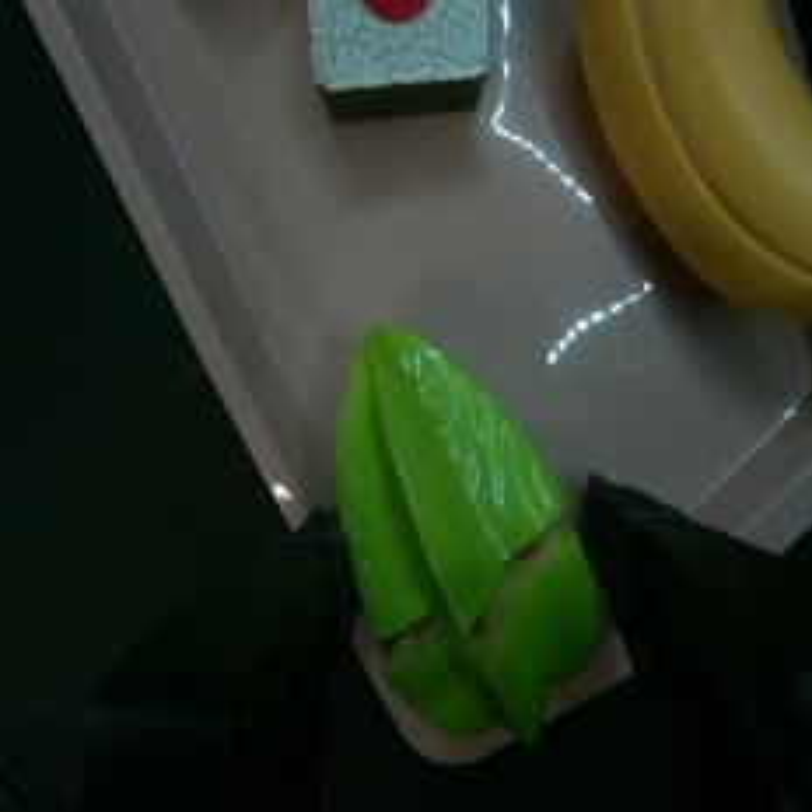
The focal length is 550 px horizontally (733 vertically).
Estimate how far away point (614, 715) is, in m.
0.164
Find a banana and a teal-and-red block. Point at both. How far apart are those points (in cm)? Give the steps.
Banana: at (719, 159), depth ≈ 11.8 cm
Teal-and-red block: at (386, 43), depth ≈ 12.2 cm
Gap across the image ≈ 7.5 cm
Depth gap = 12.2 − 11.8 = 0.4 cm
Total distance = √(gap across the image² + depth gap²) = √(7.5² + 0.4²) = 7.5 cm
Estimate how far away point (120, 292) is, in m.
0.146
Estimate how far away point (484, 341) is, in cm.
14.8
